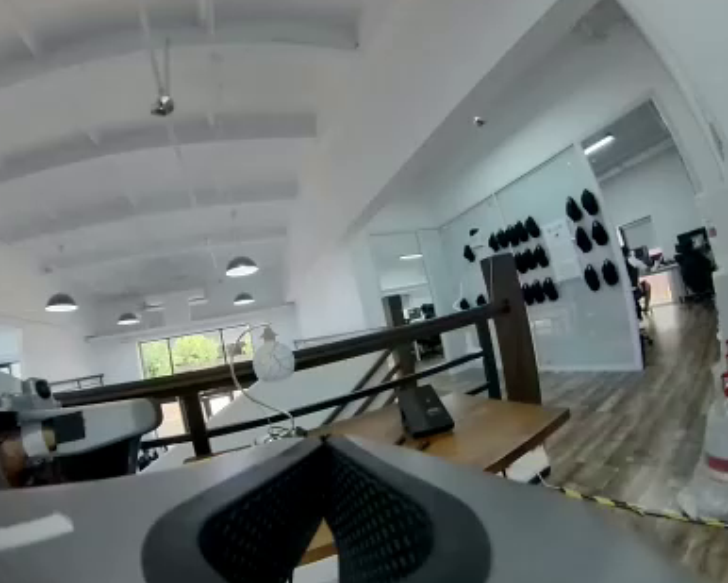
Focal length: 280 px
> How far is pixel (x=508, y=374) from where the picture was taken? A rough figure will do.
1.6 m
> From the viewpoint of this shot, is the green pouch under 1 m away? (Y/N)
Not in this picture
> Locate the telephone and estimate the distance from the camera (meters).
(x=427, y=410), 0.8 m
